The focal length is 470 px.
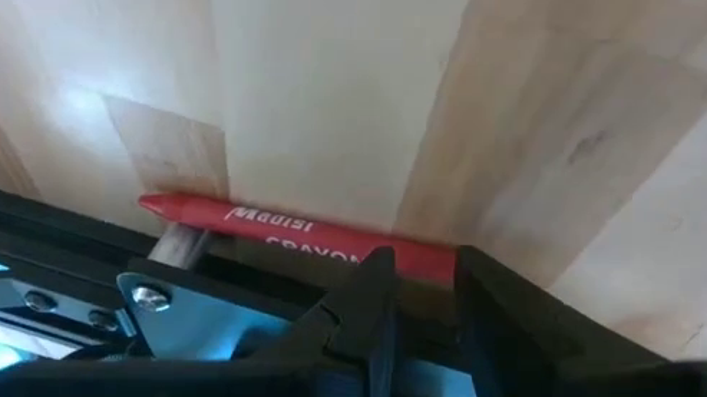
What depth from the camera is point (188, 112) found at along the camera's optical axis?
0.108m

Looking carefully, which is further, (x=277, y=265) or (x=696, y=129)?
(x=277, y=265)

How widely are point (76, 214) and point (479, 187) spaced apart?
129 millimetres

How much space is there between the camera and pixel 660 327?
0.120 metres

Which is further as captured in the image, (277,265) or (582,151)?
(277,265)

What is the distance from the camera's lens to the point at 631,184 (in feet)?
0.295

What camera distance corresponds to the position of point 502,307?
0.243 feet

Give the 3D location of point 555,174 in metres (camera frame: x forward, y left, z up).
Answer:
(0.093, -0.041, 0.005)

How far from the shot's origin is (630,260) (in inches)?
4.14

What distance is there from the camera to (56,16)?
0.322ft

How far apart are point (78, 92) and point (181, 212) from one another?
0.038m

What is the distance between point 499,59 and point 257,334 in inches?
3.68

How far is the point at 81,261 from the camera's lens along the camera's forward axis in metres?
0.147

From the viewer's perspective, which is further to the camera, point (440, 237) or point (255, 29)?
point (440, 237)

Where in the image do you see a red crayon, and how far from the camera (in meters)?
[286,234], 0.125 meters

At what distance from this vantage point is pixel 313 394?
1.42 inches

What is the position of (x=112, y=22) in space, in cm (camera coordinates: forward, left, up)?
(9.5, 4.8, 3.5)

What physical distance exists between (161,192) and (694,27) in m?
0.128
